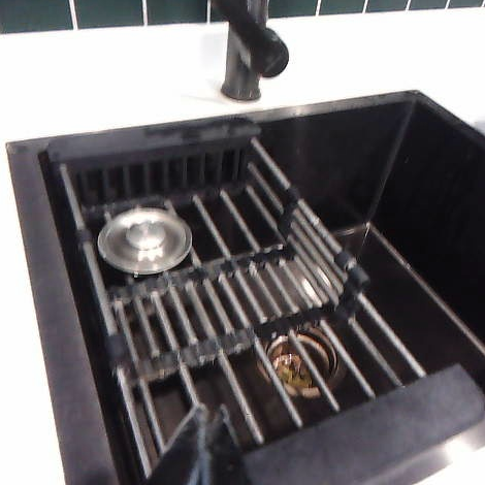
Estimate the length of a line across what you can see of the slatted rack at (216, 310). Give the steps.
Actual size ≈ 19.4 cm
Edges: (102, 320), (344, 252)
Apparent size = √((344 − 102)² + (320 − 252)²) = 251 px
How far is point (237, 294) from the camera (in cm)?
43.1
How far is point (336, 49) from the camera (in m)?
0.67
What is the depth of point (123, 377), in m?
0.30
